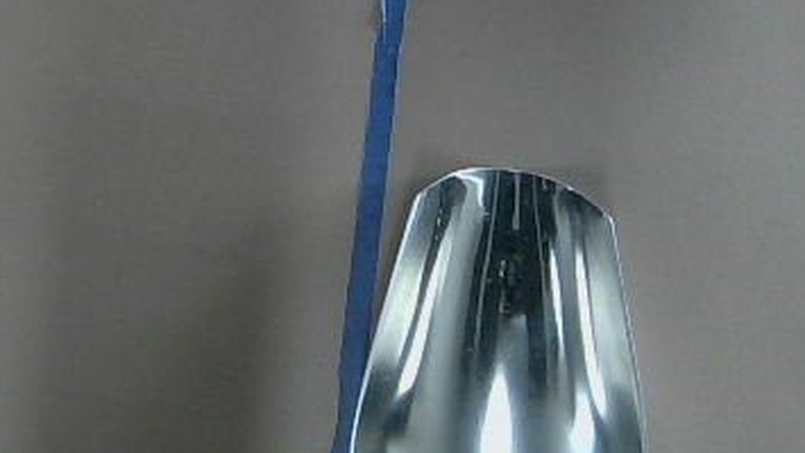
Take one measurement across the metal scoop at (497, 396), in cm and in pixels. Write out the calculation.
Real span ≈ 9.7 cm
Edge pixels: (361, 396), (638, 396)
Span in pixels = 638 - 361 = 277 px
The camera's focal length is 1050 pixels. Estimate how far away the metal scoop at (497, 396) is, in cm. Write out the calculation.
Depth = focal length × real span / span in pixels = 1050 × 9.7 / 277 = 36.8 cm
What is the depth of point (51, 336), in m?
0.402
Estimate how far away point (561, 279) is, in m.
0.373
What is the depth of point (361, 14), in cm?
40.1
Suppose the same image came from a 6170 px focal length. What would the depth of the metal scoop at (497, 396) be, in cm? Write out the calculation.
Depth = focal length × real span / span in pixels = 6170 × 9.7 / 277 = 216.1 cm
